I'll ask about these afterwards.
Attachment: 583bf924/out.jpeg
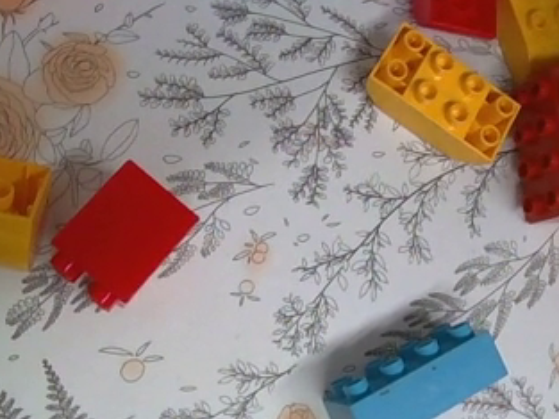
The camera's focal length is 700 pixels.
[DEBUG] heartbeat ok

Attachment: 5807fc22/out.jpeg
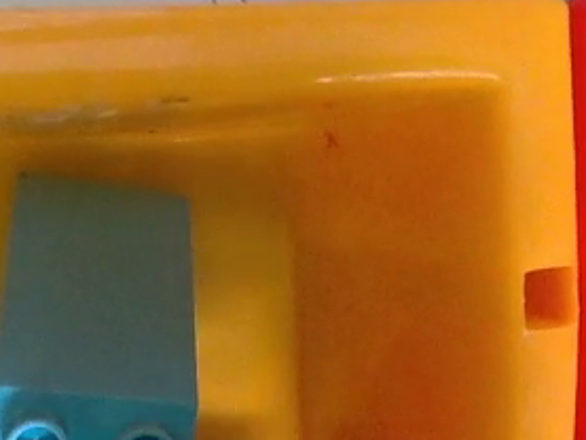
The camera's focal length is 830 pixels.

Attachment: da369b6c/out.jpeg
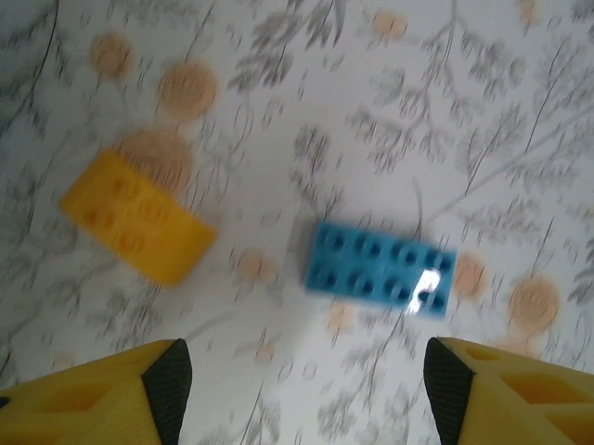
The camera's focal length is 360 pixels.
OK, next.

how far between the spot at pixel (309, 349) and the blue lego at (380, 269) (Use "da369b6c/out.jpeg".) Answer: 5.3 cm.
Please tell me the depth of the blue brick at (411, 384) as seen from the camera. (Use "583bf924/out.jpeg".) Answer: 24.9 cm.
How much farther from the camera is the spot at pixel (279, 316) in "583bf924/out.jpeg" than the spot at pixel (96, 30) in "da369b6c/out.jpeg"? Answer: 10.6 cm.
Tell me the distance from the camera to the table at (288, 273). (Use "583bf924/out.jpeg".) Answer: 27.9 cm.
